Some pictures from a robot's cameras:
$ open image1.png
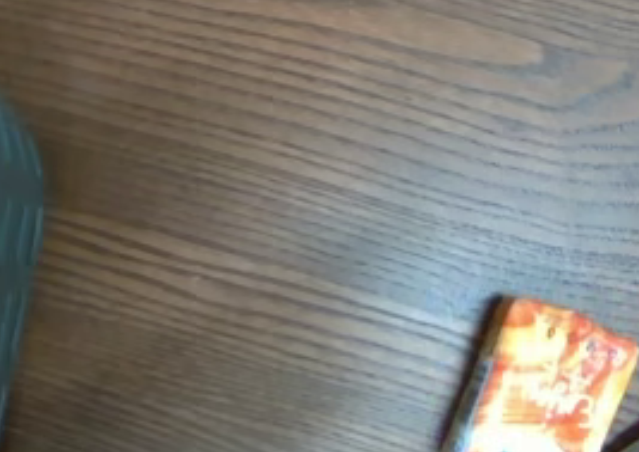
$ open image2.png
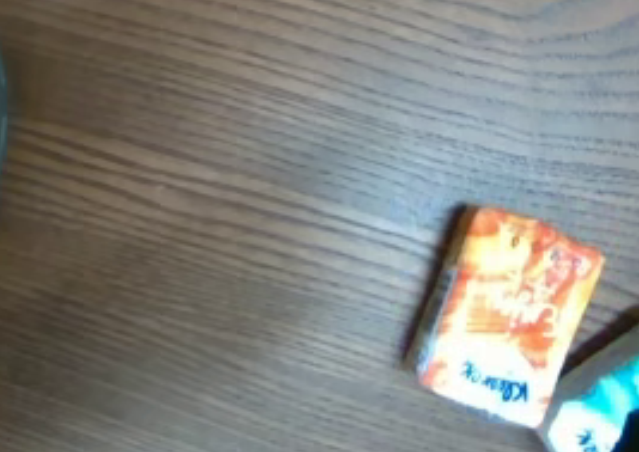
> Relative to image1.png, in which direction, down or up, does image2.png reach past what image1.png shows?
down
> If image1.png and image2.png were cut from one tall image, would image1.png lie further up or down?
up
